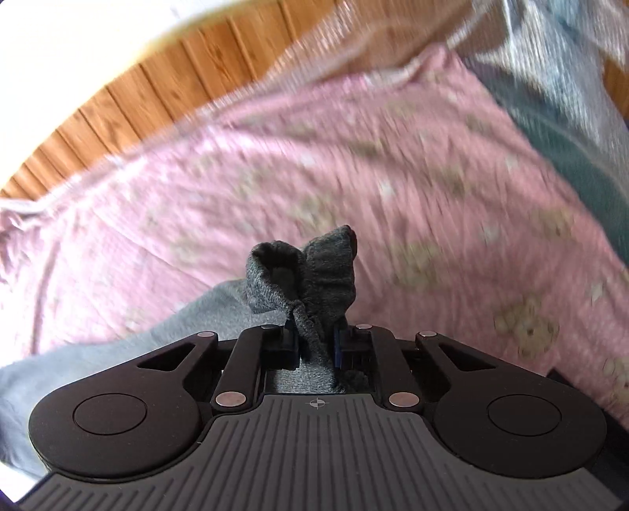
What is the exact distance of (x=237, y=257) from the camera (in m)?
0.36

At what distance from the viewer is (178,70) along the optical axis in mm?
390

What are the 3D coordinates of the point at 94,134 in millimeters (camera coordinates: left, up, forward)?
(481, 256, 443)

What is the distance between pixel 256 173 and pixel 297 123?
4.73 inches

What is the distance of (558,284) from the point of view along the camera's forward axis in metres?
0.23

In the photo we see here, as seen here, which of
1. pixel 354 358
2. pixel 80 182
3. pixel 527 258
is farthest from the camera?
pixel 80 182

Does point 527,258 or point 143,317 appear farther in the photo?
point 143,317

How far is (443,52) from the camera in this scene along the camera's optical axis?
0.37 meters

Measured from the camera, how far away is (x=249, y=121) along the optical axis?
1.573 ft

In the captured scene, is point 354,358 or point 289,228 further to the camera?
point 289,228

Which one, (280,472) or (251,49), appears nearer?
(280,472)

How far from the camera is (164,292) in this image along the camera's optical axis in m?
0.36

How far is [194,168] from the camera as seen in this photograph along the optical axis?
1.622 ft

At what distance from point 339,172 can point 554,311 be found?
1.046 feet

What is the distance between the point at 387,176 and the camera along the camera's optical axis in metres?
0.37

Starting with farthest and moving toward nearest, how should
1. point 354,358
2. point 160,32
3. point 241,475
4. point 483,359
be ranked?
point 160,32
point 354,358
point 483,359
point 241,475

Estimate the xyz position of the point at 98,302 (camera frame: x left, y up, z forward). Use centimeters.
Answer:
(37.3, -7.8, 38.2)

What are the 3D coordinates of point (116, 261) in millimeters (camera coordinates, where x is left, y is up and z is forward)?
(359, -11, 425)

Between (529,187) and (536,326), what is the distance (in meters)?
0.19

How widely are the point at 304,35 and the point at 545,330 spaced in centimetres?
51.1

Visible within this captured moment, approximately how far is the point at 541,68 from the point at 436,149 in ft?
0.86

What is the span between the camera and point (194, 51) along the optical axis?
369 mm

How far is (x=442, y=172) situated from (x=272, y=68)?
0.32m
